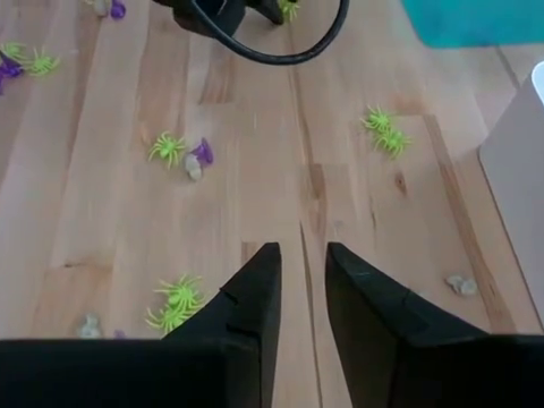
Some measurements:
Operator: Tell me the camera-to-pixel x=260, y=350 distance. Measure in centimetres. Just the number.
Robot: 5.7
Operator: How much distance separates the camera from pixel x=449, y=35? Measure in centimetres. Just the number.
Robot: 35.1
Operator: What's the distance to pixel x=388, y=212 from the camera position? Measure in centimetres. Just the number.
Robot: 27.8
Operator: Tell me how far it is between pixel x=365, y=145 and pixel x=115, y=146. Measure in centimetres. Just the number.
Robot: 20.3
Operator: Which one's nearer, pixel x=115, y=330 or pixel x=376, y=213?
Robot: pixel x=115, y=330
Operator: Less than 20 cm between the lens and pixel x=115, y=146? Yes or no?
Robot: No
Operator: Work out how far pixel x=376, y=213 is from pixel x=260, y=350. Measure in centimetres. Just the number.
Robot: 23.6
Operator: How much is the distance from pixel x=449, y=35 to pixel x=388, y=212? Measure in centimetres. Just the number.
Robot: 20.3
